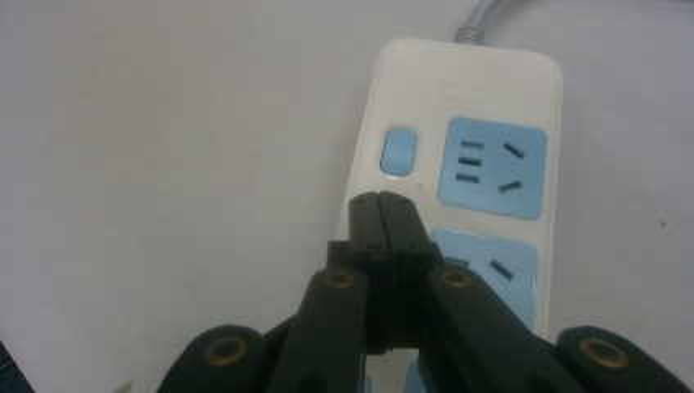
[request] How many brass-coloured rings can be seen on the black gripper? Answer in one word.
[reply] Four
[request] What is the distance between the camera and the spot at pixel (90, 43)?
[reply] Around 19.2 cm.
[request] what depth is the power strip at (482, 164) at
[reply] 12.4 cm or so.
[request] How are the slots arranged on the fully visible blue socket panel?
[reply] Parallel slots are stacked on the left, with a pair of slanted slots on the right.
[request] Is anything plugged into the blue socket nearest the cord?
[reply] No, it's empty.
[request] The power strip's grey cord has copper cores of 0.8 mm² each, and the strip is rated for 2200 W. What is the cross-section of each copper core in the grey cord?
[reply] Each copper core in the cord has a cross-section of 0.8 mm².
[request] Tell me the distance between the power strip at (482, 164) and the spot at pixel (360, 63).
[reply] My estimate is 8.4 cm.
